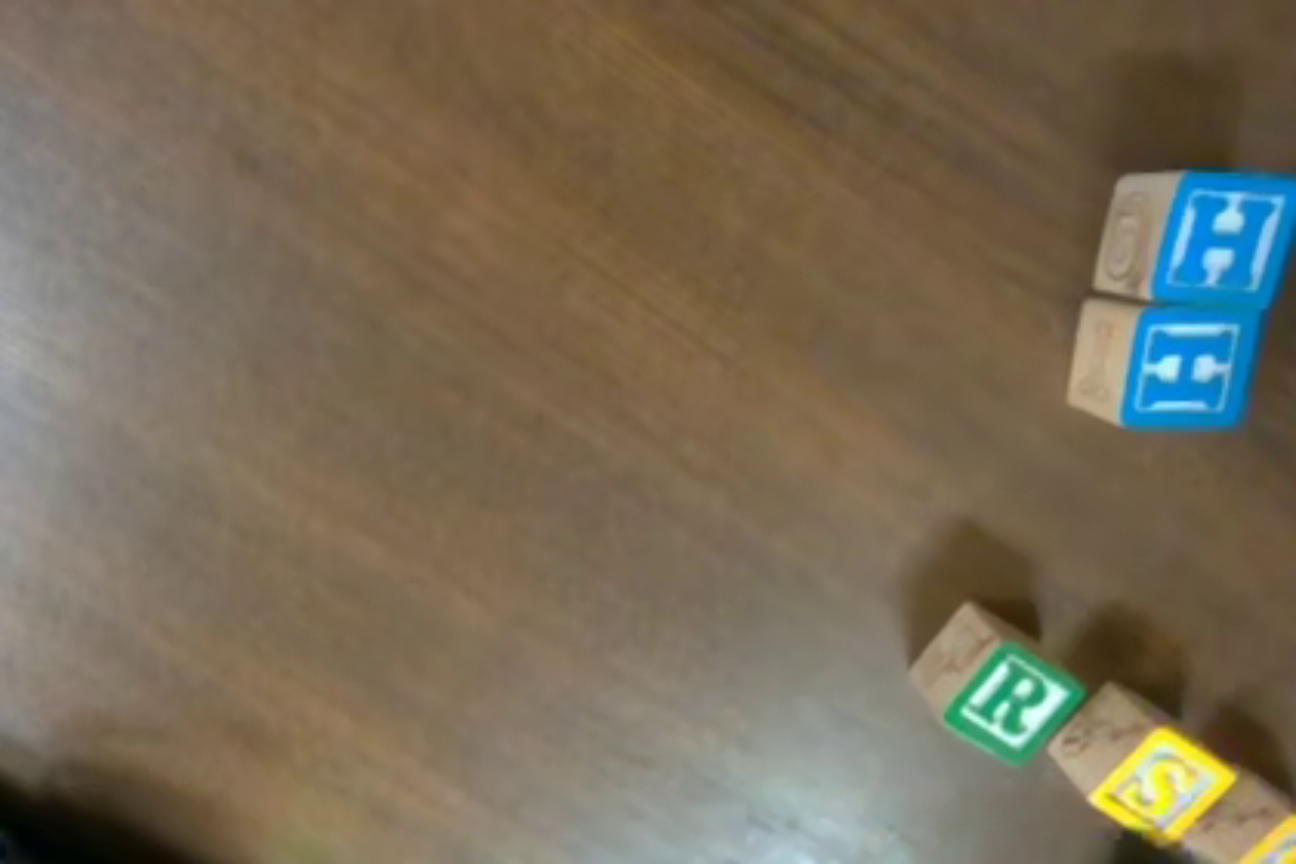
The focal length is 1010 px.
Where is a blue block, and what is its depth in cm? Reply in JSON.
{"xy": [1238, 211], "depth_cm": 24.0}
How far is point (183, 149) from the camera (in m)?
0.277
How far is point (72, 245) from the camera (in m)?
0.287
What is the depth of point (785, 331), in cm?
28.4
